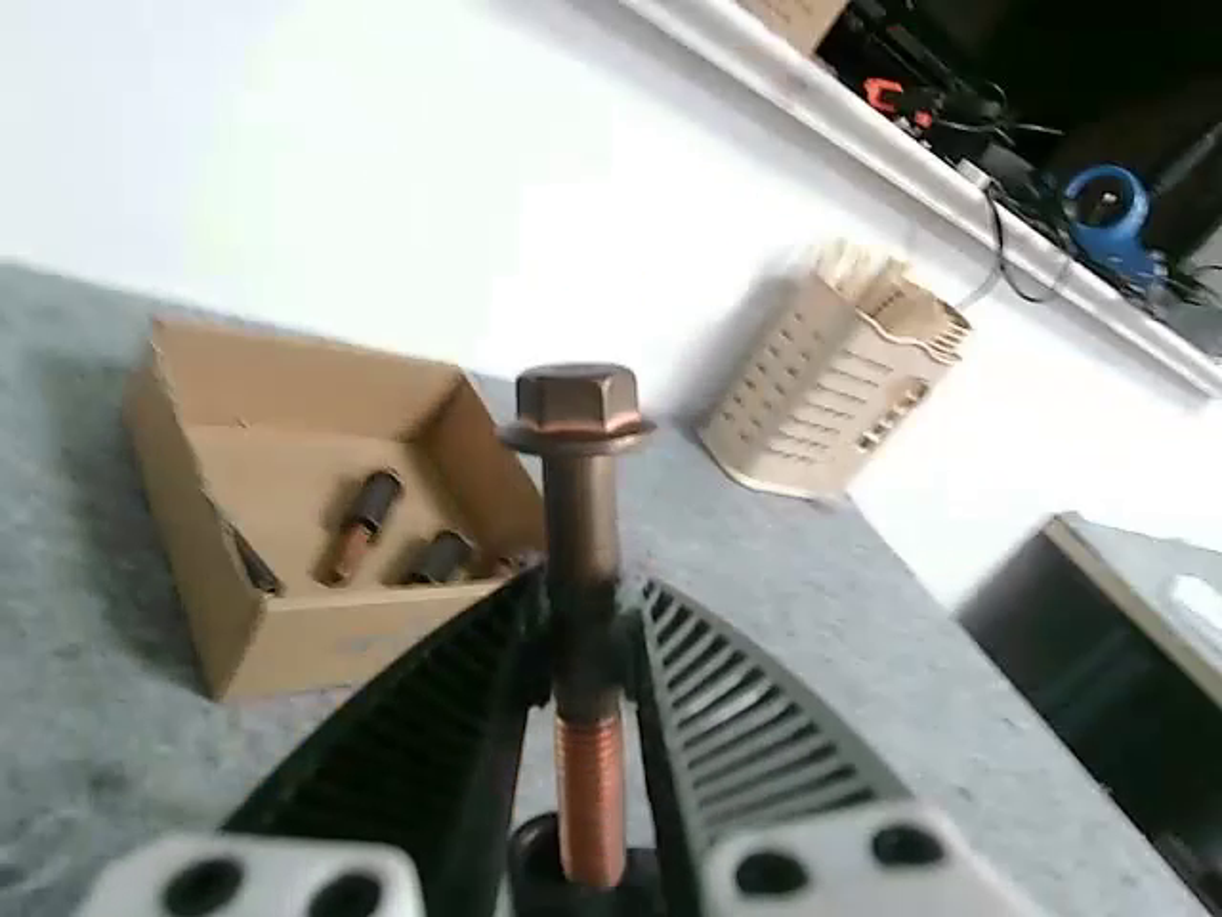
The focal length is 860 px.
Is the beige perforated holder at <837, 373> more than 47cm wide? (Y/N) N.
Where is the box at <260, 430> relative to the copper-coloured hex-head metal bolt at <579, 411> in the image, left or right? Left.
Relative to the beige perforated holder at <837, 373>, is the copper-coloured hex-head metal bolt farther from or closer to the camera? Closer.
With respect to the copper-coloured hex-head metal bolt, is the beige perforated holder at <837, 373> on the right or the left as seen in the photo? Right.
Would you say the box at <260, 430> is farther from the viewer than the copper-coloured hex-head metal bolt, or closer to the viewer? Farther.
